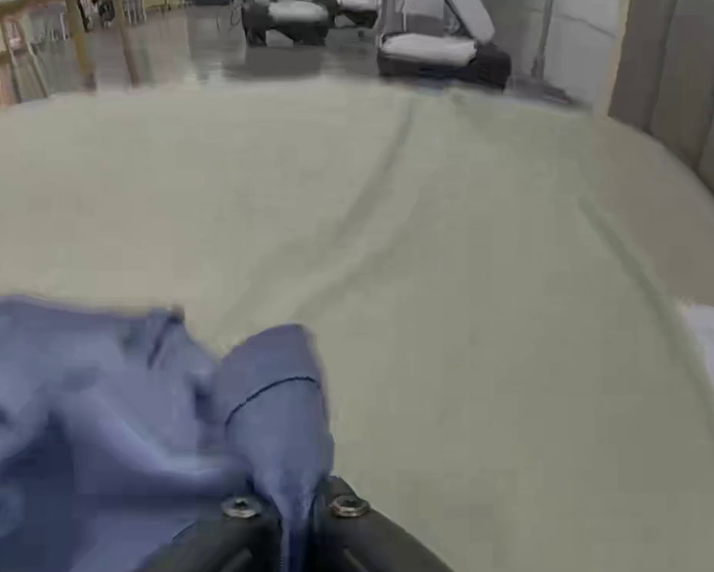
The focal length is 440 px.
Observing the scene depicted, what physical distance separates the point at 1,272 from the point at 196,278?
0.687 feet

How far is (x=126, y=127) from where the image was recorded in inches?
24.25

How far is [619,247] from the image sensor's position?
1.385 feet

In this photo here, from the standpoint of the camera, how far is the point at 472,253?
391mm

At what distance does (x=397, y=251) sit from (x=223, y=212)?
17.5cm

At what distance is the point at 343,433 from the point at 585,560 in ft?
0.53

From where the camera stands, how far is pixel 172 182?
0.47 m

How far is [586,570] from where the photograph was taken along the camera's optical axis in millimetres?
186

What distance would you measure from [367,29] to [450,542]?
15.849 ft

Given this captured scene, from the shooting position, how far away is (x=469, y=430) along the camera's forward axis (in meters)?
0.25

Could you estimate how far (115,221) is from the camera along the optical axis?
0.40 metres

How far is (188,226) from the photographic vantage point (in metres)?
0.40

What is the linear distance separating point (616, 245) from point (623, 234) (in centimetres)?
3.3

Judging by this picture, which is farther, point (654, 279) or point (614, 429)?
point (654, 279)

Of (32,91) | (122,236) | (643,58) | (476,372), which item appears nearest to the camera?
(476,372)

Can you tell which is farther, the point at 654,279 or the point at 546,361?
the point at 654,279

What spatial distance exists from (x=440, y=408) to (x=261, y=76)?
2883mm

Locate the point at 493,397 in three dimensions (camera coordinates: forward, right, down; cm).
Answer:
(27.3, 9.0, 7.1)

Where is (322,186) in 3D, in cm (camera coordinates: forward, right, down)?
(46.8, -3.6, -10.7)

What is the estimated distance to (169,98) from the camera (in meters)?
0.74

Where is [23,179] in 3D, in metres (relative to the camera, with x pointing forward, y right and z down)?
(0.474, -0.453, -0.152)

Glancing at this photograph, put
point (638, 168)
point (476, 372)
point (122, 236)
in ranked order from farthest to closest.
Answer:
point (638, 168) > point (122, 236) > point (476, 372)

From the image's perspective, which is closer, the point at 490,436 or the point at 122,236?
the point at 490,436
